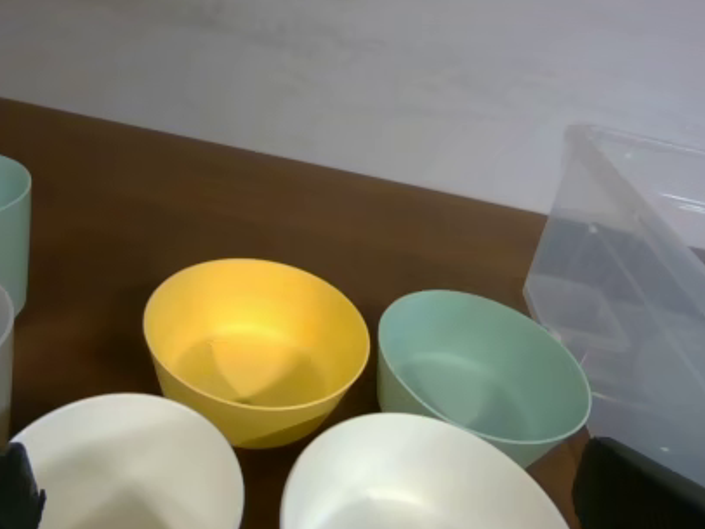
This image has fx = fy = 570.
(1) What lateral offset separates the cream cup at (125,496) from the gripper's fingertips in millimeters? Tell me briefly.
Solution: Estimate: 71 mm to the left.
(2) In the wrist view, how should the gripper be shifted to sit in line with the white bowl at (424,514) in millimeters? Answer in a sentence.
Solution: Move the gripper 54 mm to the right and 151 mm down.
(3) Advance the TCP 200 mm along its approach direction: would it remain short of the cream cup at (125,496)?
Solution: No.
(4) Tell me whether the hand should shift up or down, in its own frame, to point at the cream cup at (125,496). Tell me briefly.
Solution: It's down in the gripper's frame.
